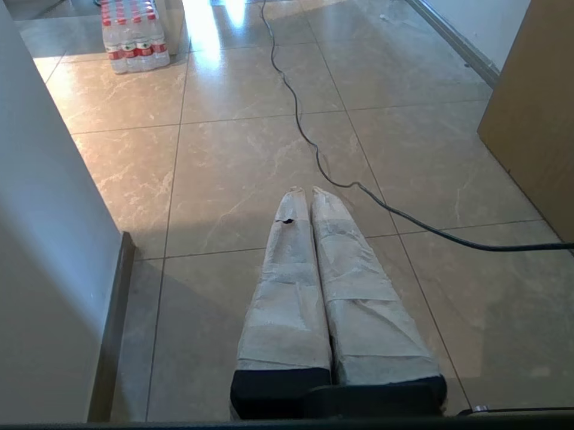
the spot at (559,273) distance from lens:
93.2 centimetres.
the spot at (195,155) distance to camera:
125.7 centimetres.
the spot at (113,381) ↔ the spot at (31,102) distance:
53.3 centimetres.
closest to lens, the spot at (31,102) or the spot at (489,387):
The spot at (31,102).
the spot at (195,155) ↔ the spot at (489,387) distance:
100.4 centimetres.
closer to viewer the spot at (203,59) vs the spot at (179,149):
The spot at (179,149).
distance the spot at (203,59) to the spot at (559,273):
155.3 centimetres.
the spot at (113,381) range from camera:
74.9 centimetres.
